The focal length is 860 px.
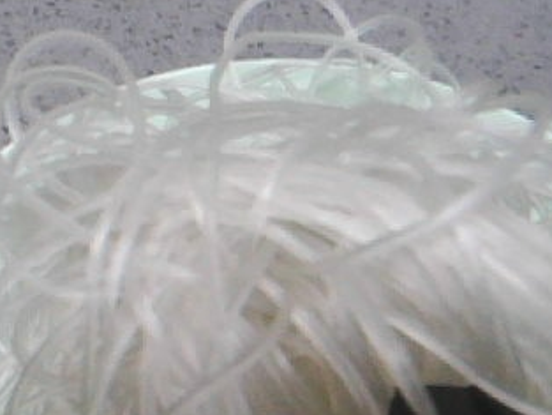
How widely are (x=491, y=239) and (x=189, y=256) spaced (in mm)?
41

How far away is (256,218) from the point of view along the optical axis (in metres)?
0.122

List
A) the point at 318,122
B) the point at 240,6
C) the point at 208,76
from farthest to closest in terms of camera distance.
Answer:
the point at 240,6 → the point at 208,76 → the point at 318,122

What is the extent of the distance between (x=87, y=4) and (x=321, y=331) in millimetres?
164

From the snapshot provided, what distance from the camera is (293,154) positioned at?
12.9 centimetres

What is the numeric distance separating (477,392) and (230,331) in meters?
0.032

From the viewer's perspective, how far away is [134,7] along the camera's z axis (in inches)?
9.78

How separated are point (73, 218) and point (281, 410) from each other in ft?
0.146

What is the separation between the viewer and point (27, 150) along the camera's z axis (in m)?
0.147

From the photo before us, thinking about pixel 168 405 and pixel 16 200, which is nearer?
pixel 168 405

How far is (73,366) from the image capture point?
124mm

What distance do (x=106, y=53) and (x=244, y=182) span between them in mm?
123

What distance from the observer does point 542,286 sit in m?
0.123

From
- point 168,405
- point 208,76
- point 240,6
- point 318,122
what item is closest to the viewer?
point 168,405

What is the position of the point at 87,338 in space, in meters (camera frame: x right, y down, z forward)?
(-0.027, 0.019, 0.121)

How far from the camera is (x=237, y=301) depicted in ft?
0.384

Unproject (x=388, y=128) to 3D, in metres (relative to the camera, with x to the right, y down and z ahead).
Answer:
(0.017, -0.012, 0.135)

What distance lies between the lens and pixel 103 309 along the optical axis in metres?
0.121

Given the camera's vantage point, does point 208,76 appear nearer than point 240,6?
Yes

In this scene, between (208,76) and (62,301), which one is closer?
(62,301)

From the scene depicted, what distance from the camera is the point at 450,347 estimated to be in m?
0.118

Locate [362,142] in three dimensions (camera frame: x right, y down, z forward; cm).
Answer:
(1.3, -1.0, 13.2)

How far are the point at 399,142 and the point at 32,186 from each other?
5.9cm
